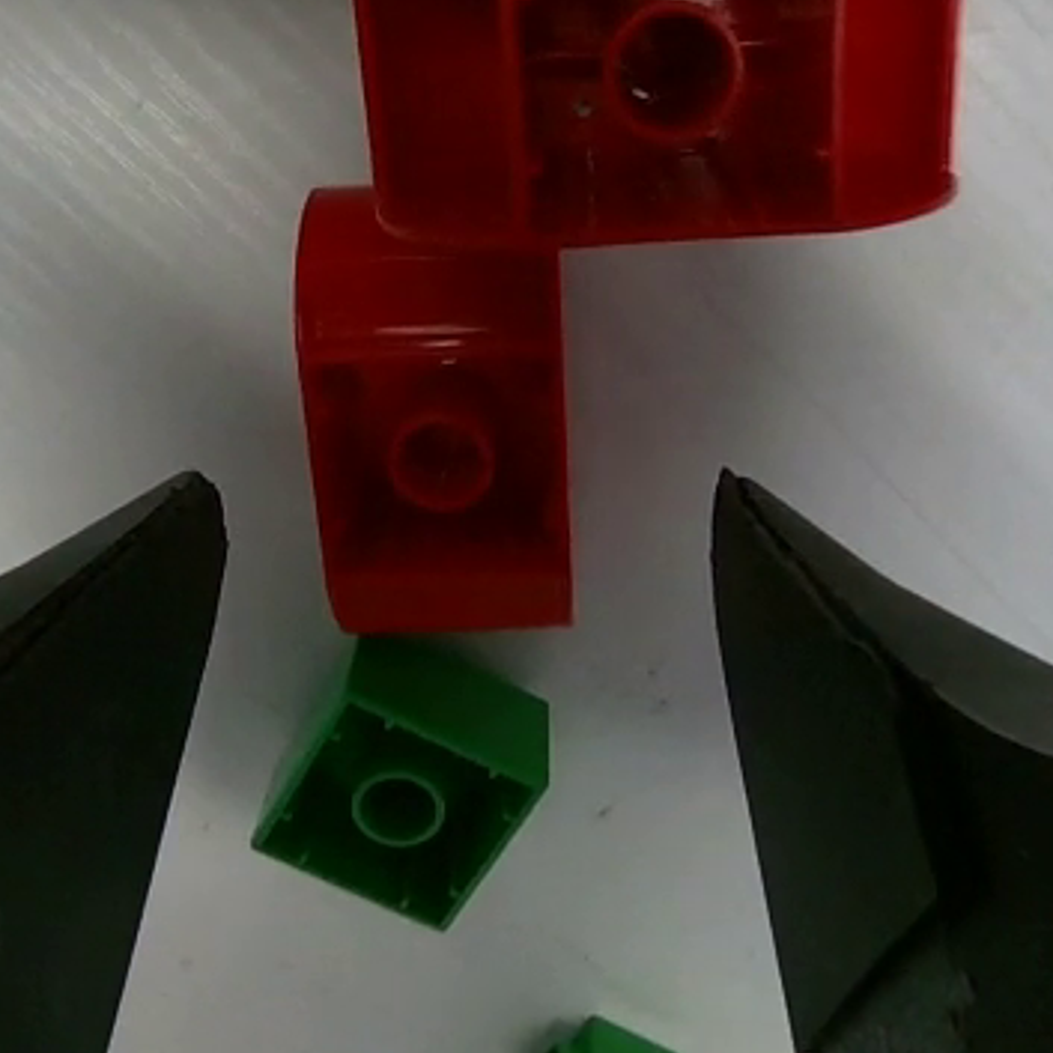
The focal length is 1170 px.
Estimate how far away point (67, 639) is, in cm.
9.7
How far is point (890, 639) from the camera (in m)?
0.09
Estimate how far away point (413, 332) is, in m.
0.14
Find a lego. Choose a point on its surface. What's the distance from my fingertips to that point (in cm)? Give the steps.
Where the fingertips would meet: pixel (464, 499), depth ≈ 14.9 cm
Lego: pixel (416, 771), depth ≈ 16.2 cm
Forward = object depth - fingertip depth = 16.2 - 14.9 = 1.3 cm
Right of the fingertips ≈ -0.7 cm
Down from the fingertips ≈ 3.9 cm
Distance = √(forward² + right² + down²) = √(1.3² + (-0.7)² + 3.9²) = 4.2 cm
